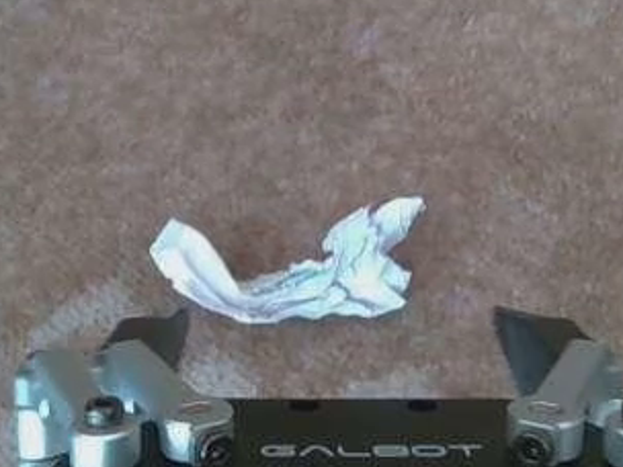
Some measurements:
Prompt: Q: distance between the spot at pixel (134, 101) and the spot at pixel (568, 293) in inches? Roughly is fine. Leave out the unit.
Response: 7

Prompt: Camera distance of the spot at pixel (117, 427) in inches? Roughly is fine. Leave out the unit.
Response: 5

Prompt: Out of the spot at pixel (414, 39) and the spot at pixel (568, 293), which is closer in?
Response: spot at pixel (568, 293)

Prompt: Does the camera see the spot at pixel (134, 101) at a greater distance than the spot at pixel (449, 345)? Yes or no?
Response: yes

Prompt: What's the camera depth reading for the spot at pixel (300, 66) in inches? Roughly is fine. Leave out the unit.
Response: 12

